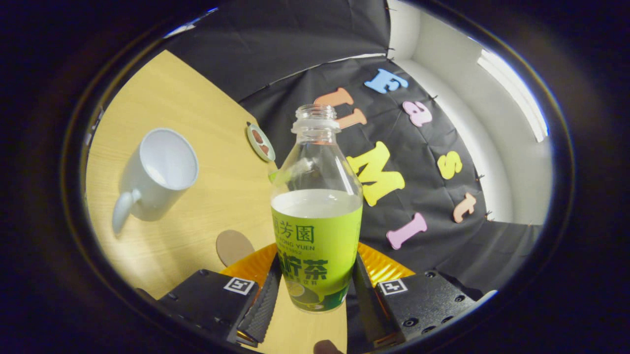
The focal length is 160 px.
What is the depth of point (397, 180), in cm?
86.6
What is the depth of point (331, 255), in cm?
9.0
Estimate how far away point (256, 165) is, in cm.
58.7
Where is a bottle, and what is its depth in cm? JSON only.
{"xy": [316, 191], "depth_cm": 9.1}
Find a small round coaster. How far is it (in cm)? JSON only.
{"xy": [235, 247], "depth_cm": 24.8}
